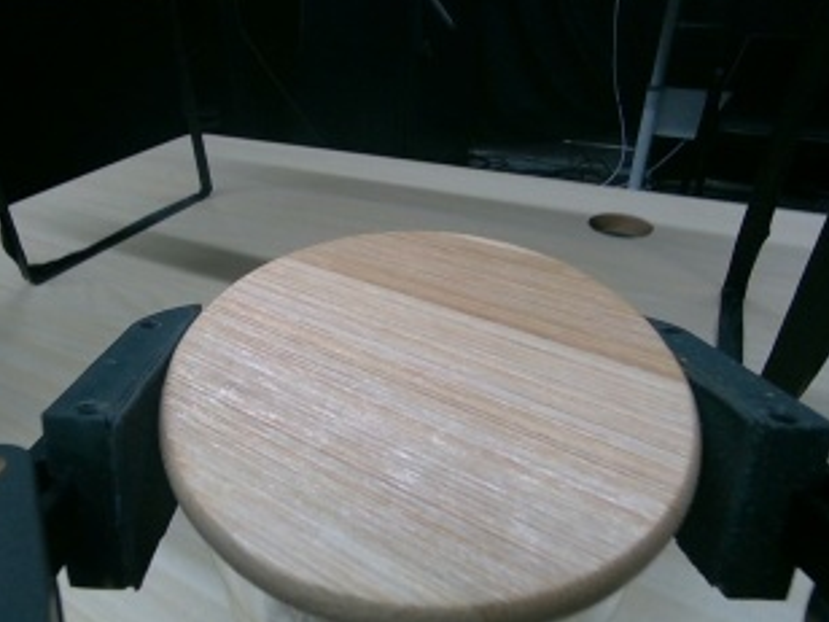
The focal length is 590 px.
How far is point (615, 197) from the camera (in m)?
0.533
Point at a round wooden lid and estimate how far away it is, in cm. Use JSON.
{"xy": [431, 432], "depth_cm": 5.9}
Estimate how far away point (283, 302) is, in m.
0.077
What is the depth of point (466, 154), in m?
2.377
